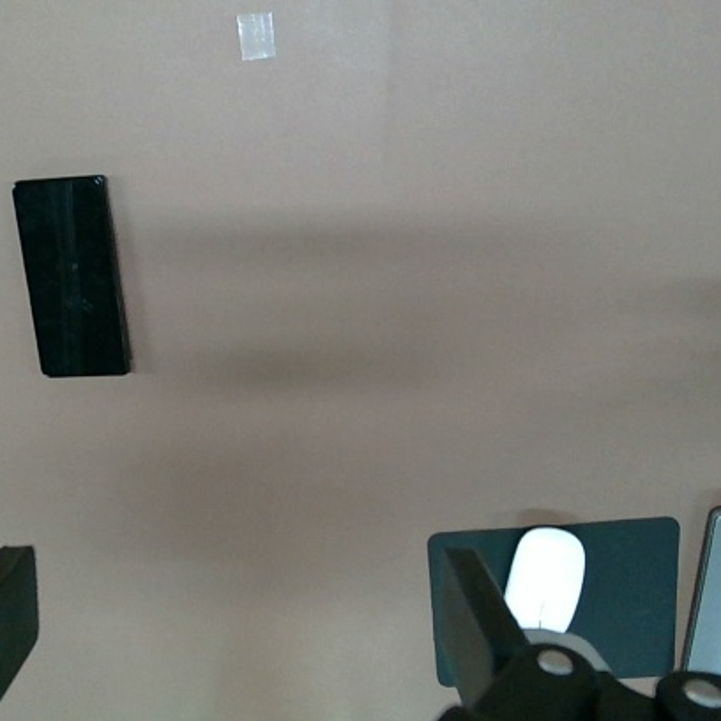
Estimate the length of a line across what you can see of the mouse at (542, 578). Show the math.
True size ~ 5.9 cm
Opposite edges: (511, 571), (580, 588)
Size in the image = sqrt((580 - 511)**2 + (588 - 571)**2) = 71 px
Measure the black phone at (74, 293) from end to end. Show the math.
True size ~ 15.5 cm
Opposite edges: (58, 179), (86, 375)
Size in the image = sqrt((86 - 58)**2 + (375 - 179)**2) = 198 px
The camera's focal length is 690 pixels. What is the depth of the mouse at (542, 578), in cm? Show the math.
Depth = focal length * true size / size in the image = 690 * 5.9 / 71 = 57.3 cm
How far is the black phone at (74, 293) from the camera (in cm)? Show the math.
Depth = focal length * true size / size in the image = 690 * 15.5 / 198 = 54.0 cm
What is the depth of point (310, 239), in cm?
51.2
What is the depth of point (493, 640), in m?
0.11
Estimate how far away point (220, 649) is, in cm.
62.3
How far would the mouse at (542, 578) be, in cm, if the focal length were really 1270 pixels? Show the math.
Depth = focal length * true size / size in the image = 1270 * 5.9 / 71 = 105.5 cm
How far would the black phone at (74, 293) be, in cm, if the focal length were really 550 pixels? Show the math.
Depth = focal length * true size / size in the image = 550 * 15.5 / 198 = 43.1 cm
